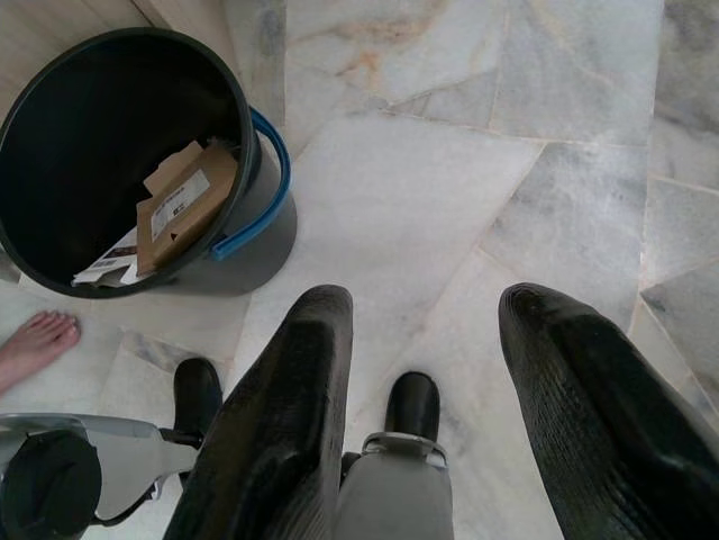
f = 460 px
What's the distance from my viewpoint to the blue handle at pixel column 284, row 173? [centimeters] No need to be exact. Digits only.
52
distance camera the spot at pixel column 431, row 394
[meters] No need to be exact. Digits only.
0.62
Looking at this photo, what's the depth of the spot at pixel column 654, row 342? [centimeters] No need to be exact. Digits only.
62
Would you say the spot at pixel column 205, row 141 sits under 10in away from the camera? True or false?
false
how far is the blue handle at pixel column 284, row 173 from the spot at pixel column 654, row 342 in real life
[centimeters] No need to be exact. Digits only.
54
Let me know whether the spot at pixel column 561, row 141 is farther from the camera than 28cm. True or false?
true
